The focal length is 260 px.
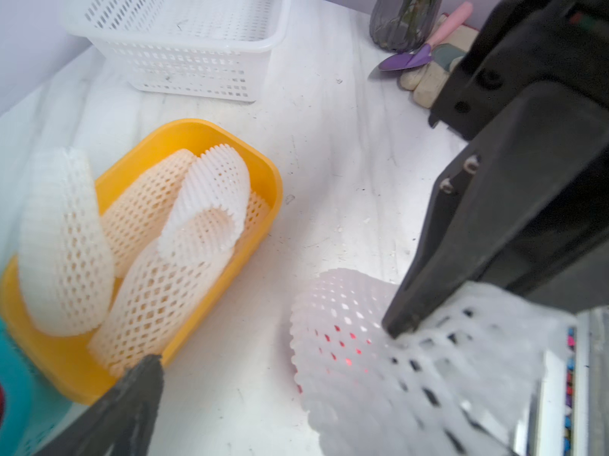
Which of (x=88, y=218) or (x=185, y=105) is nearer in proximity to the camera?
(x=88, y=218)

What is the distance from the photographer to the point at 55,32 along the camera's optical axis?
36.7 centimetres

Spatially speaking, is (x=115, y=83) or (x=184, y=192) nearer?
(x=184, y=192)

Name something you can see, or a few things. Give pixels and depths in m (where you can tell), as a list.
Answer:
- yellow tray (275, 186): 0.257 m
- net (346, 347)

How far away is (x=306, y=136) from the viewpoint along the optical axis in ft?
1.20

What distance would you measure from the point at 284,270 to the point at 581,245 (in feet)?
0.77

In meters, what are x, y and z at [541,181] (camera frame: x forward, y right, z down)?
(0.077, 0.064, -0.012)

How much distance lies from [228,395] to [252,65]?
0.34 meters

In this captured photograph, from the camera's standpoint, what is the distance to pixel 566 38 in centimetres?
7.7

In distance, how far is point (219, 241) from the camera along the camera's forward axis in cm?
16.5

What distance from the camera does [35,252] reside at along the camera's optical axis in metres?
0.18

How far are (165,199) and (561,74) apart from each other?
0.905 feet

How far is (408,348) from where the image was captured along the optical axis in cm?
8.5

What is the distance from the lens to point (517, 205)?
0.08 m

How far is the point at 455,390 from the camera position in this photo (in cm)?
7.1

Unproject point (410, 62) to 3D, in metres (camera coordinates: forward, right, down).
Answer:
(0.434, 0.169, -0.253)

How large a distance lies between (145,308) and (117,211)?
106 millimetres
